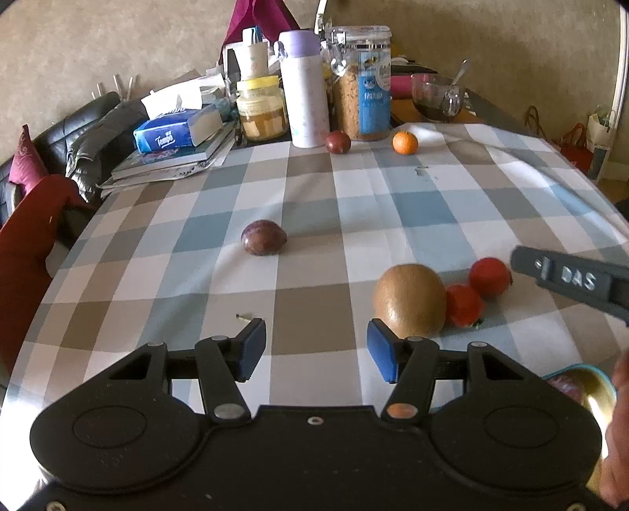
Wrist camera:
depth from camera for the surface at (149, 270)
0.289 metres
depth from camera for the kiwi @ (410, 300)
0.182 metres
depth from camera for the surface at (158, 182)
0.441 metres
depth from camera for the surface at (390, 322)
0.188 metres
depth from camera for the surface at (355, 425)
0.056 metres
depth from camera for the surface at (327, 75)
0.389 metres
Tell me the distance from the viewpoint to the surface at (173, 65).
1.202 metres
